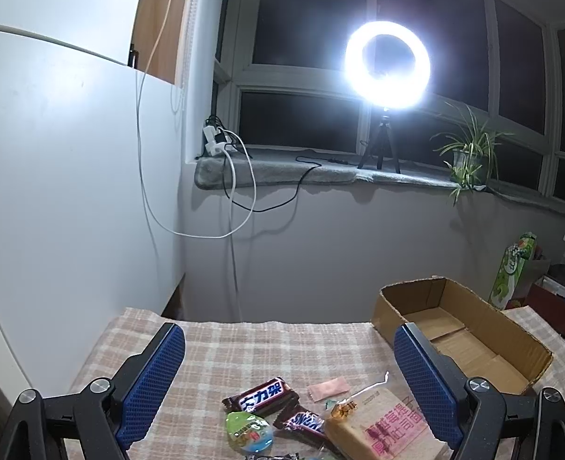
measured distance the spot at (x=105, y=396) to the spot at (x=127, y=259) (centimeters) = 42.9
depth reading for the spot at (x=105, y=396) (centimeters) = 6.0
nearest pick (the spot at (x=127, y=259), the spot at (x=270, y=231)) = spot at (x=127, y=259)
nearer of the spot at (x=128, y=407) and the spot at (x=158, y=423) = spot at (x=128, y=407)
